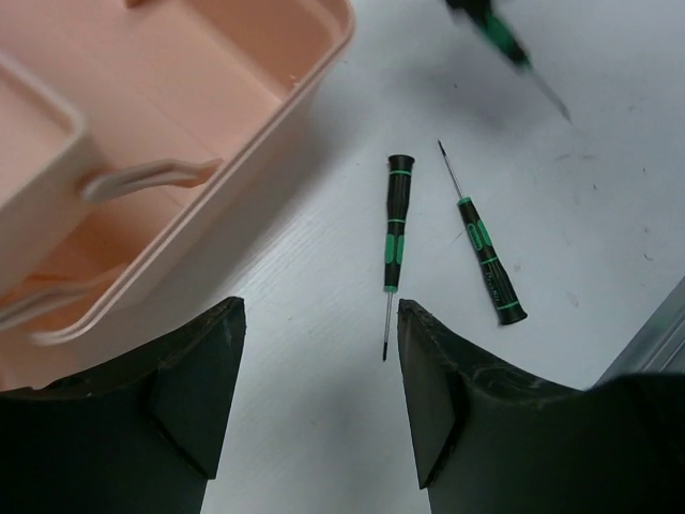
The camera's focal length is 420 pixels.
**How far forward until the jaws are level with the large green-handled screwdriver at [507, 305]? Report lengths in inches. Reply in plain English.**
The fingertips would draw even with the large green-handled screwdriver at [507, 305] after a forward move of 3.4 in.

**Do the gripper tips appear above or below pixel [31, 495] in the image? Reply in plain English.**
The gripper tips appear above pixel [31, 495] in the image.

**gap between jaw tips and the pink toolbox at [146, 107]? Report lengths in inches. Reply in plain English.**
Distance from the claw tips to the pink toolbox at [146, 107] is estimated at 9.0 in.

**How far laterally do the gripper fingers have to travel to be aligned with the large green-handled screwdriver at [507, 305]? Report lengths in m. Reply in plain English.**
In the left-right direction, the large green-handled screwdriver at [507, 305] is displaced from the claw by 0.130 m to the right.

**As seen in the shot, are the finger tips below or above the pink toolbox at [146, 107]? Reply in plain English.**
The finger tips appear below the pink toolbox at [146, 107] in the shot.

